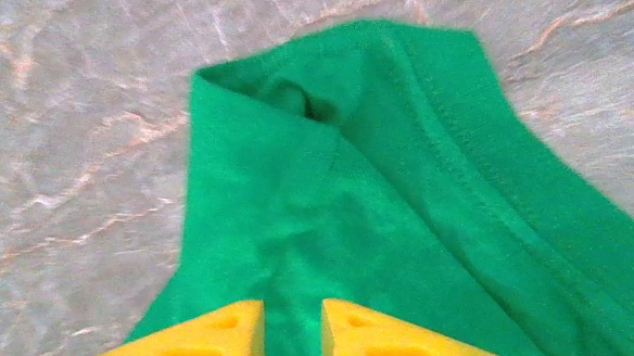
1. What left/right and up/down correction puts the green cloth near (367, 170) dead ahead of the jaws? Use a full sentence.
The horizontal and vertical correction to target the green cloth near (367, 170) is 24 millimetres to the right and 9 millimetres up.
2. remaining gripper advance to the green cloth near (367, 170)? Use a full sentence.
Ignoring sideways offset, the green cloth near (367, 170) is ahead of the fingertips along the gripper's axis by 54 millimetres.
